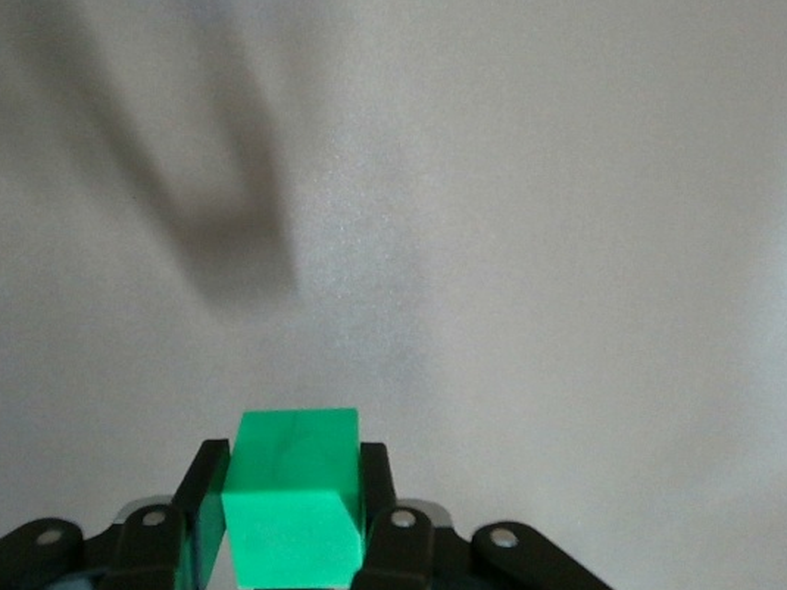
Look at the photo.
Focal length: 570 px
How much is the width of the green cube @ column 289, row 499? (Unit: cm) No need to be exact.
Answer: 3 centimetres
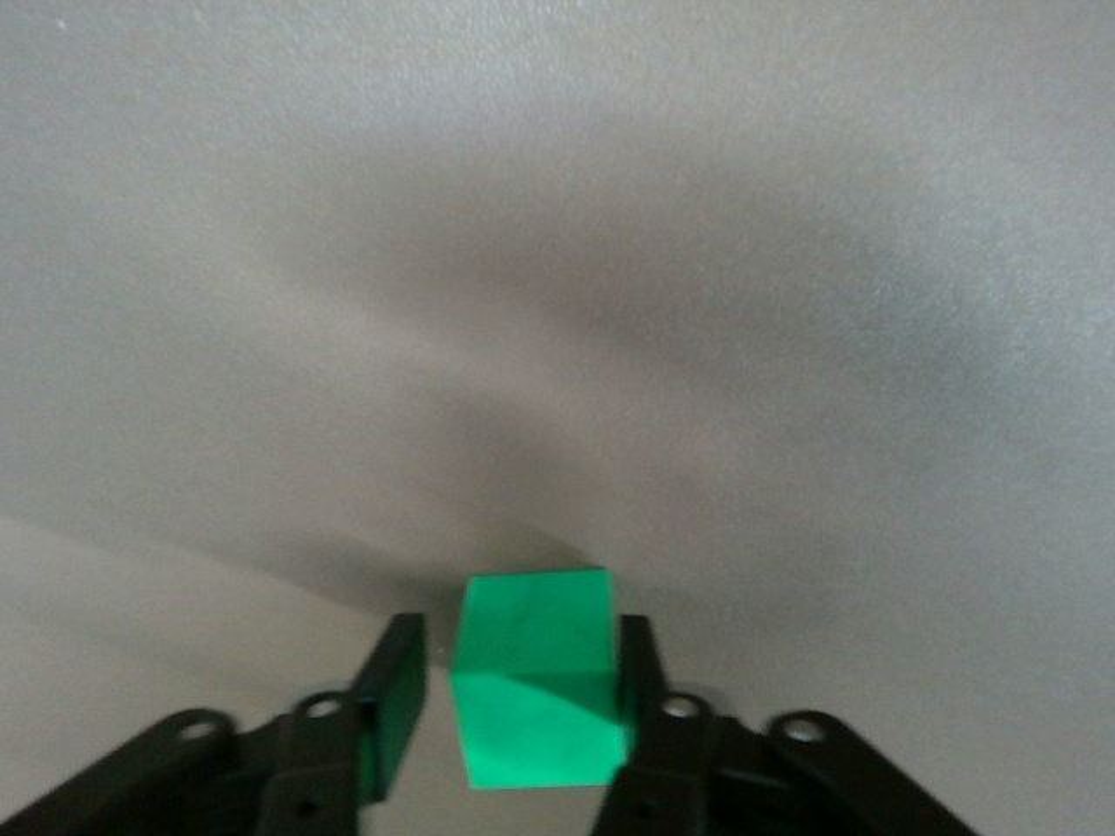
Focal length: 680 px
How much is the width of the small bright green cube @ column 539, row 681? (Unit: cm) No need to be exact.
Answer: 3 centimetres
